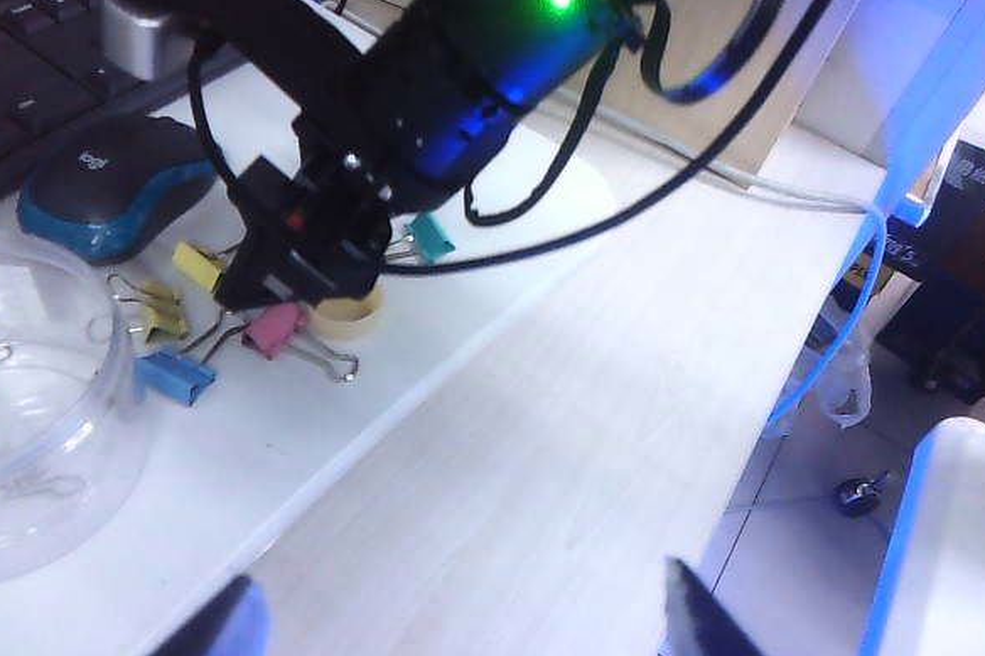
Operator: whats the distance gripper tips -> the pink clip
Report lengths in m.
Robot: 0.259
